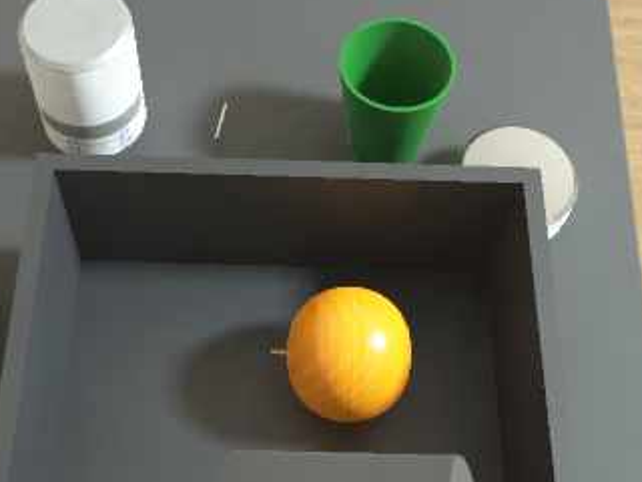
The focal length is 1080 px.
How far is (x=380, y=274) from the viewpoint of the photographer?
74.0 cm

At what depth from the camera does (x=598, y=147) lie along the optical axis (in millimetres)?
803

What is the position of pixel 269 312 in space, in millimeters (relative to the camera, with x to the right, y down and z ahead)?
(-34, 48, 722)

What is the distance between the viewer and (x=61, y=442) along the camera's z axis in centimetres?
67.2

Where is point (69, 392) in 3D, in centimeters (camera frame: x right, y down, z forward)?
(-16.1, 9.7, 68.8)

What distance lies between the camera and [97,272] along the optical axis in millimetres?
729

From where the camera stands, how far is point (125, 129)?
758mm

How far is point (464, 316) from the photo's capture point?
2.390 ft

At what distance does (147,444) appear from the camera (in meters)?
0.675

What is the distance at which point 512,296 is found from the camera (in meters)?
0.664

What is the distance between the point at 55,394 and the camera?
658mm

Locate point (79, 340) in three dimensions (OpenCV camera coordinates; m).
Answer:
(-0.158, 0.065, 0.705)
